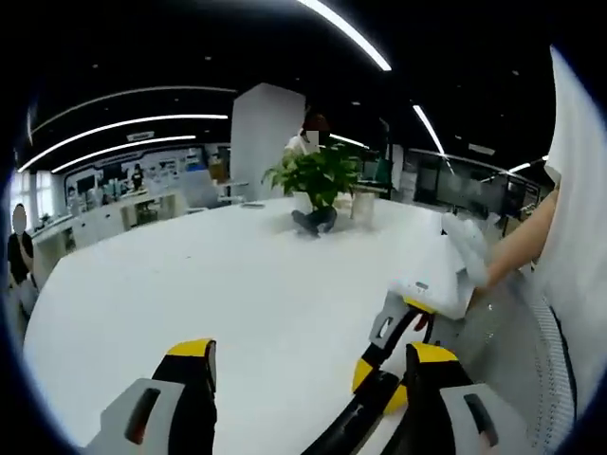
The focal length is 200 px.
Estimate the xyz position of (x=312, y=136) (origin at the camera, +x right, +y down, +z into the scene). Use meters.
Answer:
(-0.006, -0.832, 1.395)

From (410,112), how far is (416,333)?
435.8 cm

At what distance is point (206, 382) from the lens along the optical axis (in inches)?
2.50

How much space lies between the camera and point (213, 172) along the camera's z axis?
2842mm

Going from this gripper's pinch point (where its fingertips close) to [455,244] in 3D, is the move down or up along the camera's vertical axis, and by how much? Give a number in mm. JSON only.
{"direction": "up", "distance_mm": 50}

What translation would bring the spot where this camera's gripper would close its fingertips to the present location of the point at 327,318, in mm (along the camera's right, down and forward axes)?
(27, 78, 202)

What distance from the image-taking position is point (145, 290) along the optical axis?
32.9 cm

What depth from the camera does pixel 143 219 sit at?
2.800 metres

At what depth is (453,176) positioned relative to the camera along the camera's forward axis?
3483mm

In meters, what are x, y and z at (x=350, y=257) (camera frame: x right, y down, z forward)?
(0.103, 0.038, 0.550)

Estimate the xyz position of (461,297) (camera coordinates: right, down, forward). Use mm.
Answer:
(103, 37, 108)

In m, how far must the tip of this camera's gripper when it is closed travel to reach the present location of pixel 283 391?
0.152

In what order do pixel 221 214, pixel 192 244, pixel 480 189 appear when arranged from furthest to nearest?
1. pixel 480 189
2. pixel 221 214
3. pixel 192 244

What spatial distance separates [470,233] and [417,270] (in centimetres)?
4.8

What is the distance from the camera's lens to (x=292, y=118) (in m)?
2.817

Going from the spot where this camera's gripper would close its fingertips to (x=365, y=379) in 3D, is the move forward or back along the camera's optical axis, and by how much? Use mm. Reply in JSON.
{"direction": "forward", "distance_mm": 54}

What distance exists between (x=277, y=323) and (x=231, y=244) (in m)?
0.375

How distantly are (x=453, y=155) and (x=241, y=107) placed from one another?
14.740 ft

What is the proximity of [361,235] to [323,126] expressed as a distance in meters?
1.094

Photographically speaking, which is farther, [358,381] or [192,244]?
[192,244]

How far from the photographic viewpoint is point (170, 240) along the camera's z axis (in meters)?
0.599

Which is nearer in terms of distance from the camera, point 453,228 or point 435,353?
point 435,353

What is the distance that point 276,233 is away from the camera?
2.295ft

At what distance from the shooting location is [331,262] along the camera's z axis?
0.522m

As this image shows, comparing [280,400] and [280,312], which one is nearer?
[280,400]

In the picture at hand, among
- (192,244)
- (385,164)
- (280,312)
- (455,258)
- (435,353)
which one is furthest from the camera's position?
(385,164)

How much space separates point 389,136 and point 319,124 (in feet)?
3.043
